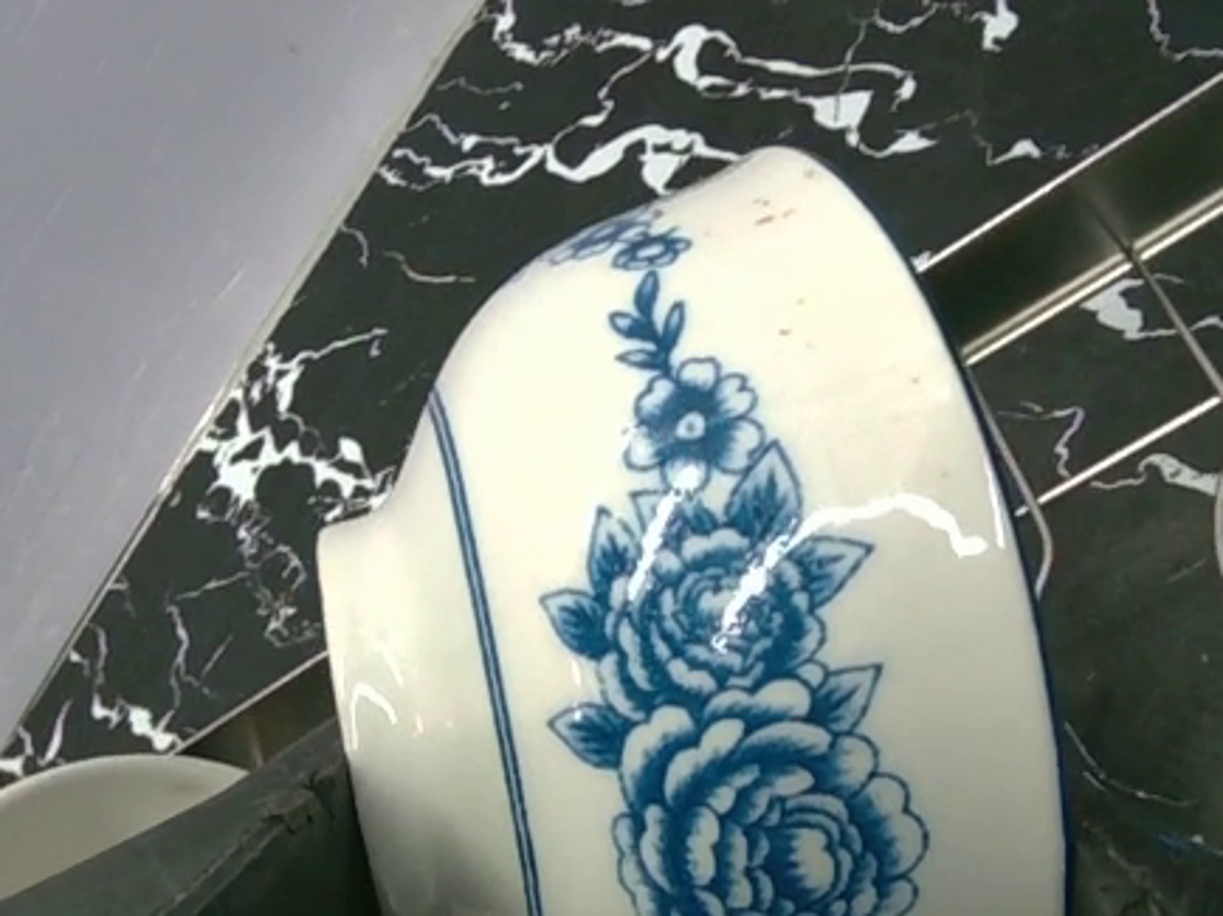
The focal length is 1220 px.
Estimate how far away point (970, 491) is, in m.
0.10
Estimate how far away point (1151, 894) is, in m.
0.09
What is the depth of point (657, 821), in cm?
9.8
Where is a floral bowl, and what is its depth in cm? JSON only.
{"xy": [680, 604], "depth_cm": 9.7}
